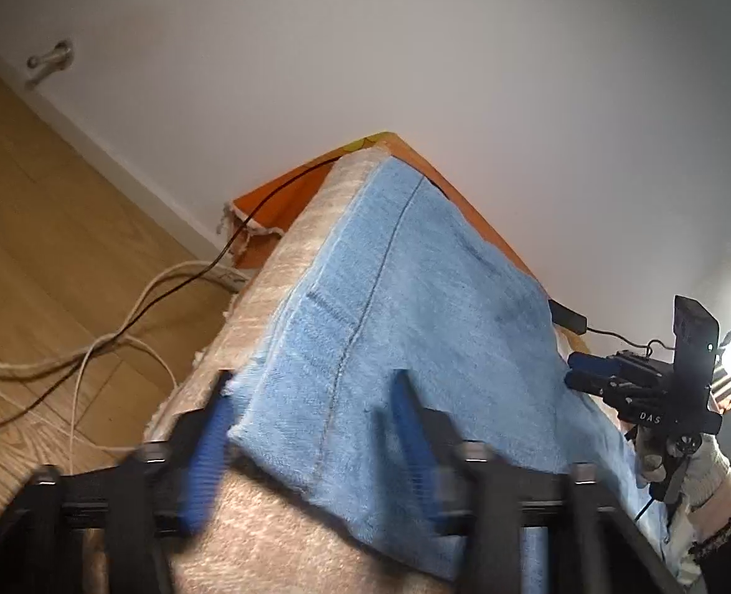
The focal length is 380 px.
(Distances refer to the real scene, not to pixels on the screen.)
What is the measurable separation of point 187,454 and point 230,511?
2.9cm

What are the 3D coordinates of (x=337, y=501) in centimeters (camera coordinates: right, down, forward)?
(-0.7, 6.2, 10.5)

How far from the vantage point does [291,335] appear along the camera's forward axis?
5.03 inches

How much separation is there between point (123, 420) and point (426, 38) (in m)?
0.528

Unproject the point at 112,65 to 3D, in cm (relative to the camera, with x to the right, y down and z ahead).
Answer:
(-33.1, -31.3, 36.4)

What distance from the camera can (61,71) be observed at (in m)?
0.366

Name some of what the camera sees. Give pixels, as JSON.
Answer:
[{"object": "blue denim pants", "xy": [403, 315]}]

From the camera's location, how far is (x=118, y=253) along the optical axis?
1.448 feet

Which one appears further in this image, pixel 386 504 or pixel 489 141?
pixel 489 141

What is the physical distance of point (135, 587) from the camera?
0.039m

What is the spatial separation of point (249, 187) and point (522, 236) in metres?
0.341

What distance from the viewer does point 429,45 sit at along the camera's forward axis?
0.322 metres

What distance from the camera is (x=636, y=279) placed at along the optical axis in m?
0.433

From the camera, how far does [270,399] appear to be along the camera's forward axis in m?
0.108

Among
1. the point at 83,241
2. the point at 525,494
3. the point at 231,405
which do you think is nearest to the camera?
the point at 525,494

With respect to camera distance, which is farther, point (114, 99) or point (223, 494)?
point (114, 99)

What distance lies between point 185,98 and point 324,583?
492 mm

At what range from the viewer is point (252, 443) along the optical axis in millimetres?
96
